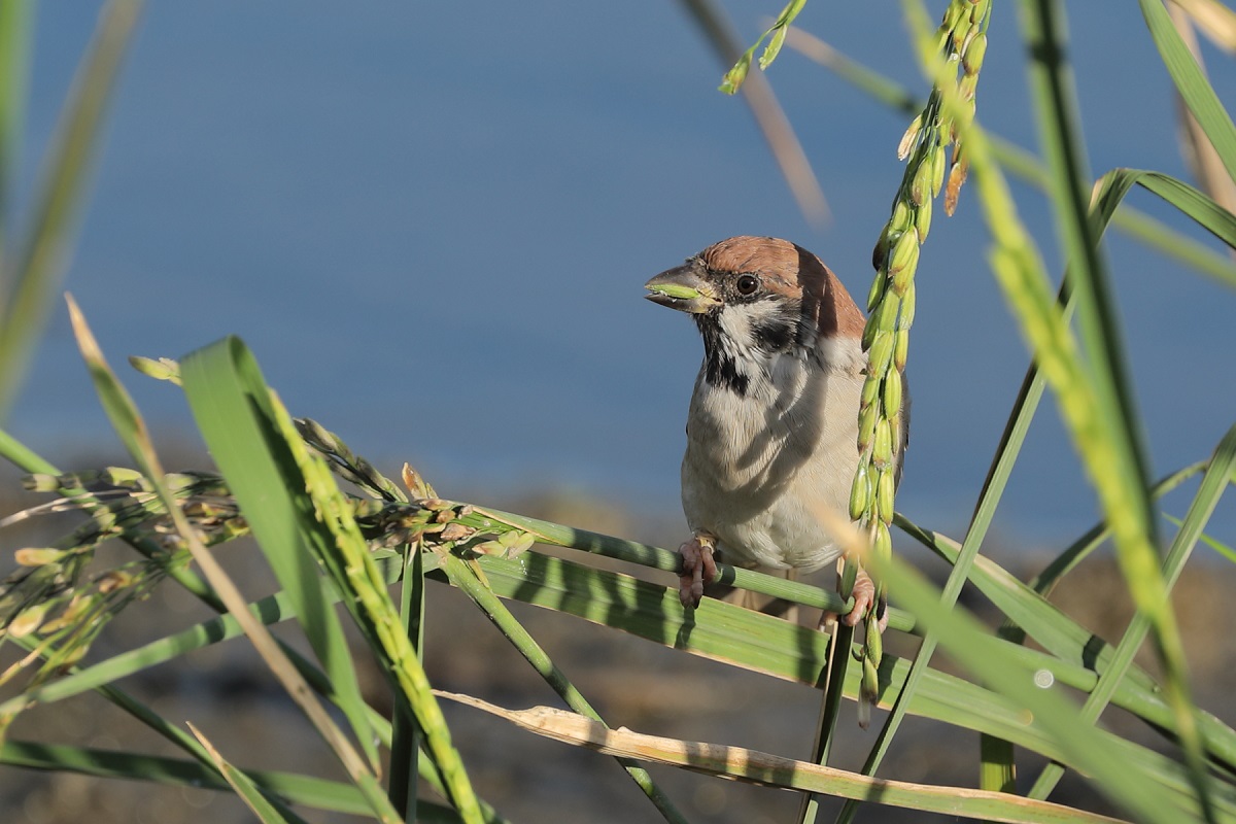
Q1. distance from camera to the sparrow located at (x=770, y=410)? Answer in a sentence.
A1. The distance from the camera to the sparrow located at (x=770, y=410) is 37.0 centimetres.

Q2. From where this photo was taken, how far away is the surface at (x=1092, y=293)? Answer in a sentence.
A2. The surface at (x=1092, y=293) appears at a camera distance of 19.9 centimetres.

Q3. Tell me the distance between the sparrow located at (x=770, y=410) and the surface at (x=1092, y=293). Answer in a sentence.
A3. The surface at (x=1092, y=293) lies at a distance from the sparrow located at (x=770, y=410) of about 17.2 centimetres.

